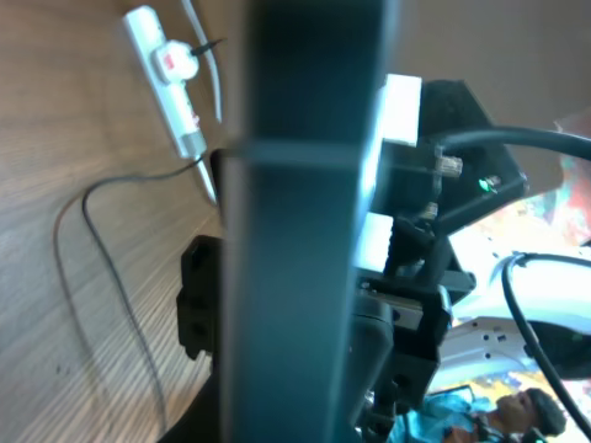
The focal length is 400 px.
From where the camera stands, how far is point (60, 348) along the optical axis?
0.882 feet

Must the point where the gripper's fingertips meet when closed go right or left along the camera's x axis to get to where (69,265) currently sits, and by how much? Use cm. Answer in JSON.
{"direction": "left", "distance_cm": 16.9}

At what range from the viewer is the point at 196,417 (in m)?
0.070

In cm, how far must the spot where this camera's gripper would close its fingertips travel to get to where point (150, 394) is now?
30.8

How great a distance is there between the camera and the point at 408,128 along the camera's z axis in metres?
0.101

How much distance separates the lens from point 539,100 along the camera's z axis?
0.882 meters

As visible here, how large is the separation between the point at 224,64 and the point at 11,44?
629mm

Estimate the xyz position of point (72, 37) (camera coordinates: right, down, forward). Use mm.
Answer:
(-223, -184, 382)

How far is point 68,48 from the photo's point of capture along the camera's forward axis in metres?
0.371

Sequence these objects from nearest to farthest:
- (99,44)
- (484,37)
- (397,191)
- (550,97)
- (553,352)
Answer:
(397,191)
(553,352)
(99,44)
(484,37)
(550,97)

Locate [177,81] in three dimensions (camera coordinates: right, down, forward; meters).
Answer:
(-0.160, -0.189, 0.531)

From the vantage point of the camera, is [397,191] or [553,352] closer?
[397,191]

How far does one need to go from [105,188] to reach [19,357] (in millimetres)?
174

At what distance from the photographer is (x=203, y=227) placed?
0.558 meters

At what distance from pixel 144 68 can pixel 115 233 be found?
26.6 centimetres

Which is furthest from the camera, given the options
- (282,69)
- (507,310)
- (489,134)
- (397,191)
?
(507,310)

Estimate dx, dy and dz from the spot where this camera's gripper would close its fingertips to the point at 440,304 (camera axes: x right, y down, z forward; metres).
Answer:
(0.058, -0.005, 0.049)

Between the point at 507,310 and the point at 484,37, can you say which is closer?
the point at 507,310

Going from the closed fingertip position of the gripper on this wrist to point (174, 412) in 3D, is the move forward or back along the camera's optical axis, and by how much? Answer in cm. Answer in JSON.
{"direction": "back", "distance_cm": 3.2}

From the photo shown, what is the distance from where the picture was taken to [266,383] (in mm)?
61

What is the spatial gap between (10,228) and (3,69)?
128mm

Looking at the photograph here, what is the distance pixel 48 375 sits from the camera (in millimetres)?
253

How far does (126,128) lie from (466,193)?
37.1 cm

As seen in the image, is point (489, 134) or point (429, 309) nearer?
point (429, 309)

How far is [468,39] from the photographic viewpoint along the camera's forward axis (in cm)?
82.6

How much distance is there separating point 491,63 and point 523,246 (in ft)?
2.230

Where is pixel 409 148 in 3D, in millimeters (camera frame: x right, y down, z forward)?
(28, -18, 100)
